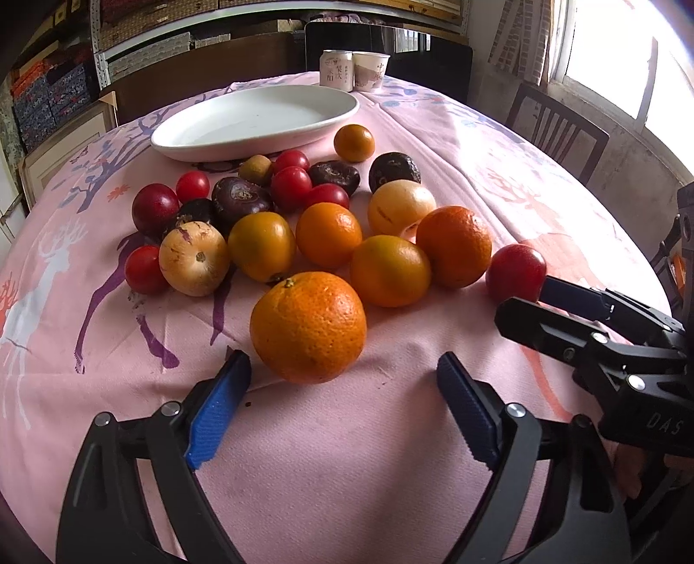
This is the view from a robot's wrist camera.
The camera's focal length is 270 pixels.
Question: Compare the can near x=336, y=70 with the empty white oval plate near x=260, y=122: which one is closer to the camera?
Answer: For the can near x=336, y=70 versus the empty white oval plate near x=260, y=122, closer to the camera is the empty white oval plate.

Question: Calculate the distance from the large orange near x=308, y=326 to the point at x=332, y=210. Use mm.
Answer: Measured point to point, the large orange near x=308, y=326 and the point at x=332, y=210 are 72 millimetres apart.

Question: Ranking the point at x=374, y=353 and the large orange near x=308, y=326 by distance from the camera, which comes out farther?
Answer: As for the point at x=374, y=353 and the large orange near x=308, y=326, the farther away is the point at x=374, y=353.

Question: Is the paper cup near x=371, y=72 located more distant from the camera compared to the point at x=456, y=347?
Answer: yes

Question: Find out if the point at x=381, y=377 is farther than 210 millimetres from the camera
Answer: no

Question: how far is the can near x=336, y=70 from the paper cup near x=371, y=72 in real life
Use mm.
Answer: The paper cup near x=371, y=72 and the can near x=336, y=70 sit about 67 millimetres from each other.

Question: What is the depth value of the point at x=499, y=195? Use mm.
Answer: The point at x=499, y=195 lies at roughly 217 millimetres from the camera.

